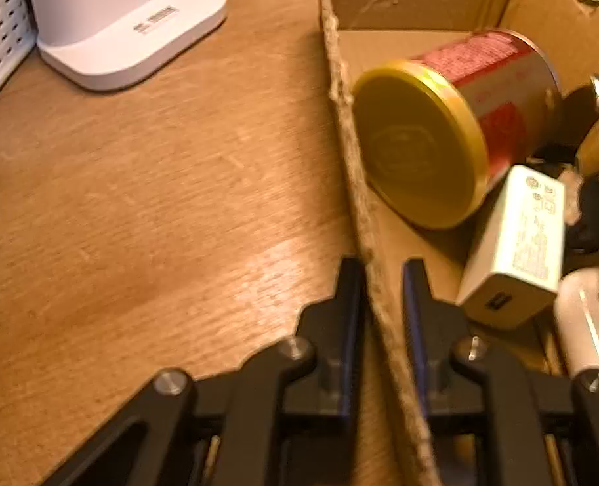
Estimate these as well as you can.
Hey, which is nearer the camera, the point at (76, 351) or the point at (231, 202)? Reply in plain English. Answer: Comparing how far the point at (76, 351) and the point at (231, 202) are from the camera, the nearer is the point at (76, 351).
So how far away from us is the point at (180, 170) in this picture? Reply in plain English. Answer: The camera is separated from the point at (180, 170) by 6.0 inches.
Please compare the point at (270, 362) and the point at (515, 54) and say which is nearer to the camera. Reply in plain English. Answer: For the point at (270, 362) versus the point at (515, 54), closer to the camera is the point at (270, 362).
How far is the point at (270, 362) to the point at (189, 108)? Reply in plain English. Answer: The point at (270, 362) and the point at (189, 108) are 5.1 inches apart.
